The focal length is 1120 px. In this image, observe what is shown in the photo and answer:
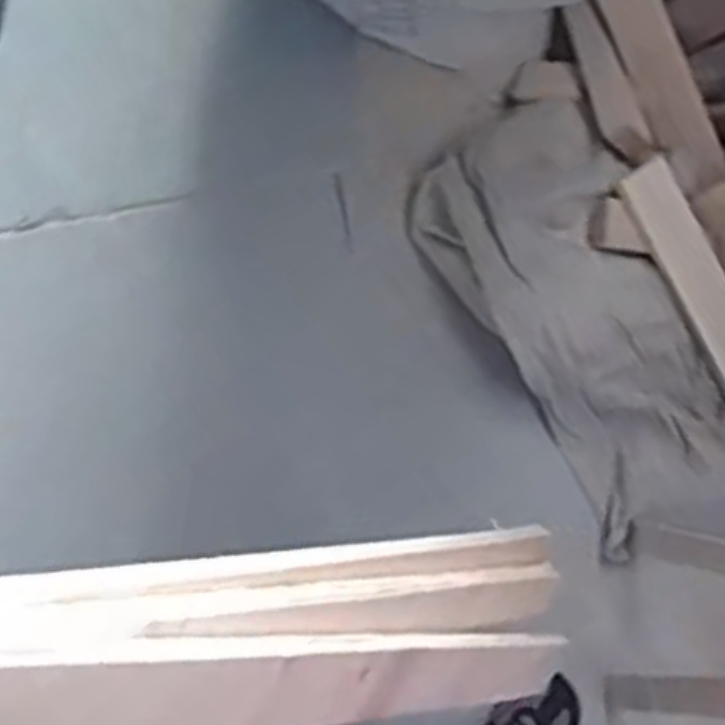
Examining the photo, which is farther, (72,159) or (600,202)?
(72,159)

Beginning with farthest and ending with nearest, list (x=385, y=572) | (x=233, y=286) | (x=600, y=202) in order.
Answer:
(x=233, y=286) > (x=600, y=202) > (x=385, y=572)

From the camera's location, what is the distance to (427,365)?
141.4cm

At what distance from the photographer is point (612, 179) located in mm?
1292

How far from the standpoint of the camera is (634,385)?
1.339m

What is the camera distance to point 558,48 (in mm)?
1407

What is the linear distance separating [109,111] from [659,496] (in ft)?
2.811

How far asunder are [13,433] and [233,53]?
56.1 cm

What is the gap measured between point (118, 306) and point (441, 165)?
0.449m

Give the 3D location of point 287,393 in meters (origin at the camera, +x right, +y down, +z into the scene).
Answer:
(-0.094, 0.038, 1.428)

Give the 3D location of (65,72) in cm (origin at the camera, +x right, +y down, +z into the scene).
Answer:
(-40.4, -39.4, 148.9)

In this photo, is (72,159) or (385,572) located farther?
(72,159)

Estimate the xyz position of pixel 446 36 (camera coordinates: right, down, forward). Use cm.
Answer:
(10.7, -41.4, 138.8)

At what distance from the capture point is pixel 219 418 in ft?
4.678

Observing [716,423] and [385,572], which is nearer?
[385,572]

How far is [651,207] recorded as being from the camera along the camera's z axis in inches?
51.31

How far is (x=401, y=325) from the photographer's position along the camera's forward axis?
142.1 centimetres

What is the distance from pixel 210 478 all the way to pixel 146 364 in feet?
0.541

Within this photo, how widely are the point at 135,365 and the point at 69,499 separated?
0.180 meters

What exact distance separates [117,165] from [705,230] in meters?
0.762

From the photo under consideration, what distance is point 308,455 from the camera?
1423 mm

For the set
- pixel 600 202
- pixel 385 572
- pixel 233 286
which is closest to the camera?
pixel 385 572

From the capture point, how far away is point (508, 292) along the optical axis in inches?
51.14
